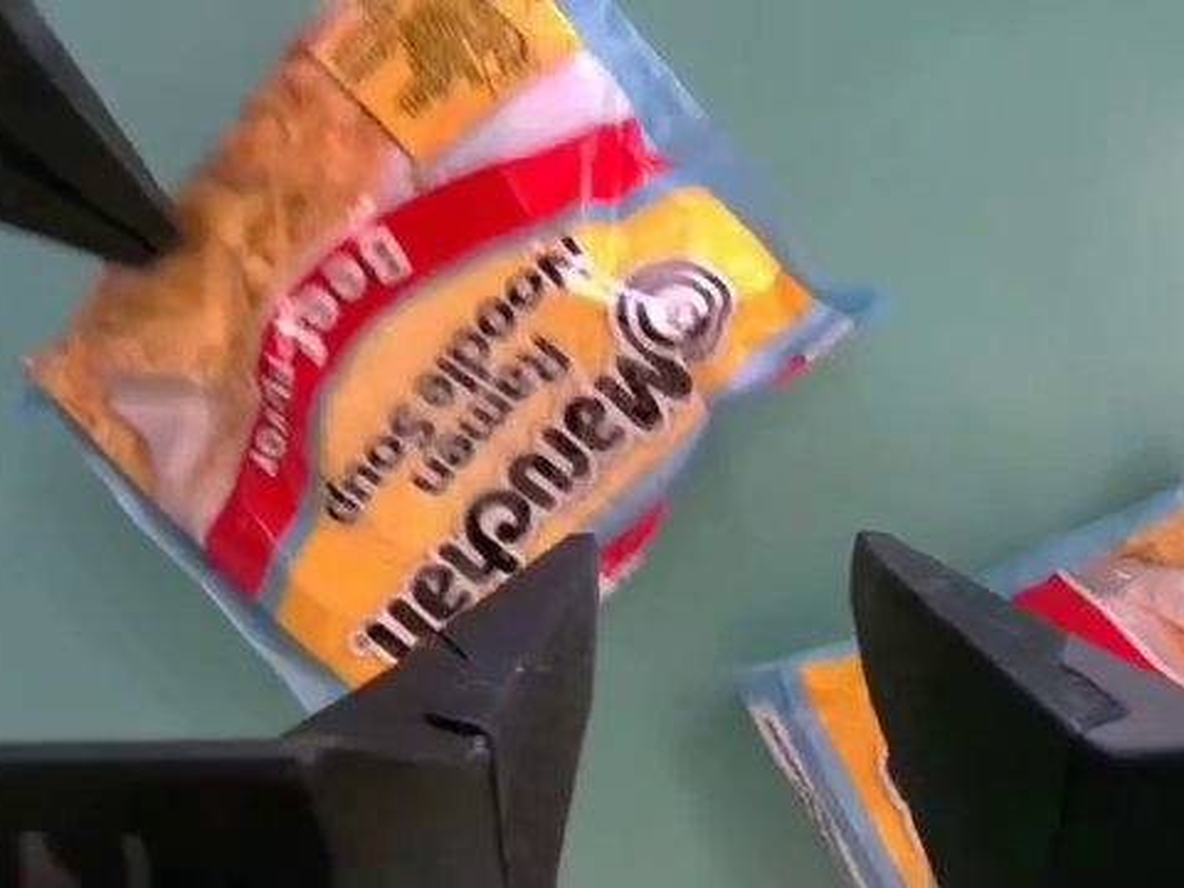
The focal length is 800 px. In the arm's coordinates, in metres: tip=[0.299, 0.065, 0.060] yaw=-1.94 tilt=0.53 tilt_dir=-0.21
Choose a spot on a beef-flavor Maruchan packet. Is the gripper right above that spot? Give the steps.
Beef-flavor Maruchan packet: at (395, 386)
Where the gripper would land: (748, 580)
Offset right in the image ≈ -0.060 m
Offset up in the image ≈ 0.034 m
Image right, in the arm's axes = (cos(yaw), sin(yaw)) = (cos(-1.94), sin(-1.94)) = (-0.361, -0.933)
Image up, in the arm's axes = (-sin(yaw), cos(yaw)) = (0.933, -0.361)
Move = offset right × image right + offset up × image up = -0.060 × (-0.361, -0.933) + 0.034 × (0.933, -0.361) = (0.053, 0.044) m
New position = tip + move = (0.299, 0.065) + (0.053, 0.044) = (0.352, 0.109) m
Length of the move = √(0.053² + 0.044²) = 0.069 m
Lined up (within 0.02 m)? 0.069 ≥ 0.02, so no
